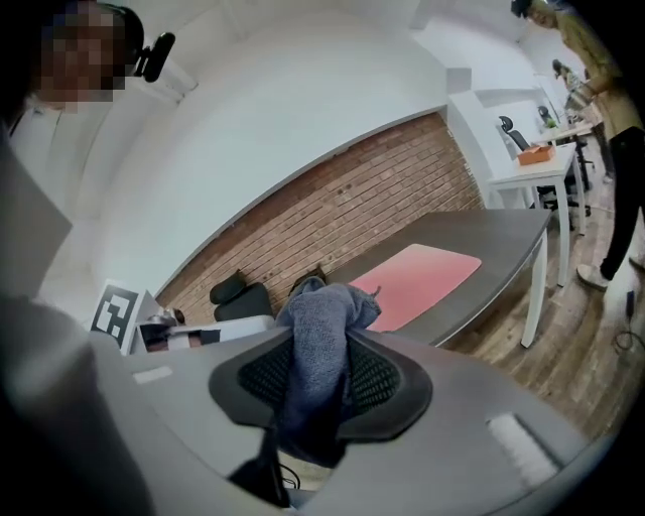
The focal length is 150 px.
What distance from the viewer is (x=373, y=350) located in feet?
0.225

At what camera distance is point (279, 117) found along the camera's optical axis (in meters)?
0.744

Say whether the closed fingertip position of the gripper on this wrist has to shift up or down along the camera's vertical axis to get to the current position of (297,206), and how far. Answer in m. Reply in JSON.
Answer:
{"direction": "up", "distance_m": 0.363}

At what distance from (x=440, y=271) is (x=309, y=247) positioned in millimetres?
788

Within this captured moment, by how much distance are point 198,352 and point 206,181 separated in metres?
1.184

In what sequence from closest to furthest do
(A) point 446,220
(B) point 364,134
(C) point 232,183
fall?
(A) point 446,220, (B) point 364,134, (C) point 232,183

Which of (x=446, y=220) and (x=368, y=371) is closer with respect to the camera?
(x=368, y=371)

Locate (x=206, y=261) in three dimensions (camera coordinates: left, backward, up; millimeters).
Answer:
(957, -1088, -81)

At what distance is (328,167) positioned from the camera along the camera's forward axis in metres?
0.936

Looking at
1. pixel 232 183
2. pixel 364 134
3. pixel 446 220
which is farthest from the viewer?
pixel 232 183

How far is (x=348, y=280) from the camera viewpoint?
2.628 feet

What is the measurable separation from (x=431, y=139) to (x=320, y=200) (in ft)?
3.342

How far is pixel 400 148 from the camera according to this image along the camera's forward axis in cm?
88.8

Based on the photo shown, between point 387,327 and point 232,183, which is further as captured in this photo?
point 232,183

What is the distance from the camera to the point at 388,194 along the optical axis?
0.958 metres

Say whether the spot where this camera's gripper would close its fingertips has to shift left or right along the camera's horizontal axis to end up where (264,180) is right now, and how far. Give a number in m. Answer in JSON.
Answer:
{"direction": "left", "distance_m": 0.330}

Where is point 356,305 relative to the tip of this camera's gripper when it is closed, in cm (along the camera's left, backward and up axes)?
(-3.4, -0.2, 1.2)

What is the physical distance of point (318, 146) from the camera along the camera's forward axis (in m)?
0.784

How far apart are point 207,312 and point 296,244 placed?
1.129 meters

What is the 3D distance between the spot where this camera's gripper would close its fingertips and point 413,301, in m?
0.413

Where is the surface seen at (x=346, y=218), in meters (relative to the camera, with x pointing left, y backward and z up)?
(-0.173, -1.000, 0.228)

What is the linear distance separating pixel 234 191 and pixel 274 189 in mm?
260

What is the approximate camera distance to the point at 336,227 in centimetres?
101.4

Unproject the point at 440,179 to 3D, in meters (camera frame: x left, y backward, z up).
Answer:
(-0.924, -0.917, 0.554)

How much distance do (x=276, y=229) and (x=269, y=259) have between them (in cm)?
22.8

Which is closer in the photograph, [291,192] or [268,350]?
[268,350]

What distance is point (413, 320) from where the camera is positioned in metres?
0.334
